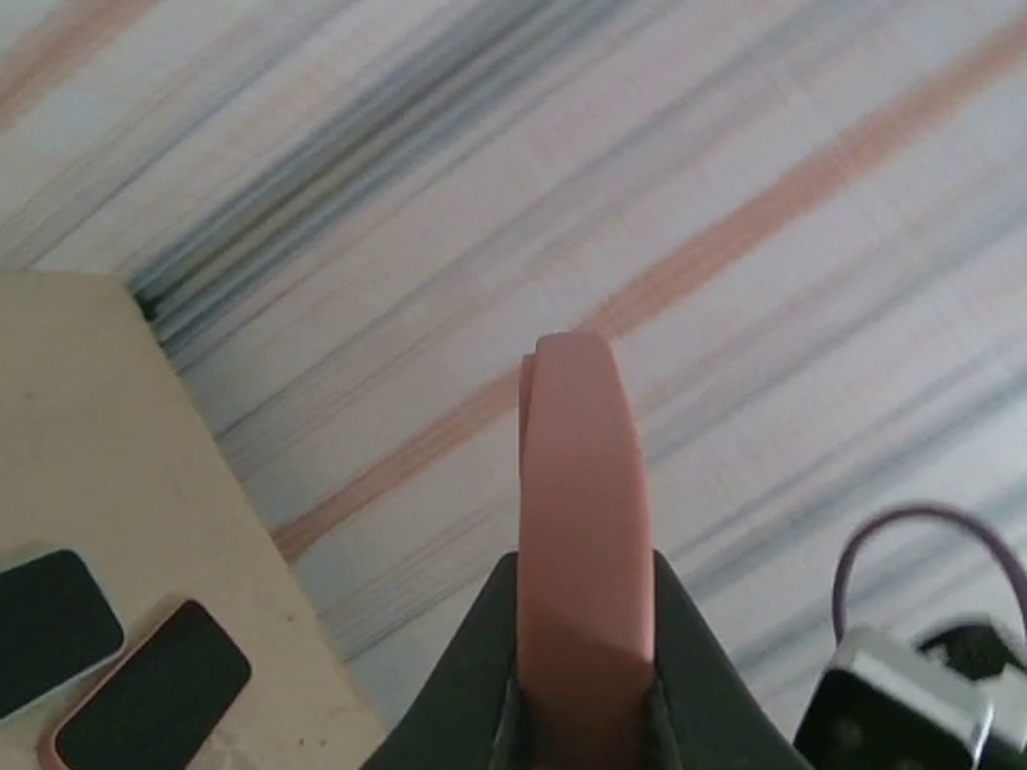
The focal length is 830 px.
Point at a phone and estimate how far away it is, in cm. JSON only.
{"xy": [122, 747], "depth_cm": 45.6}
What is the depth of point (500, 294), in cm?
73.1
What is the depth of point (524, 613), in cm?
7.3
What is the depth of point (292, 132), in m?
0.688
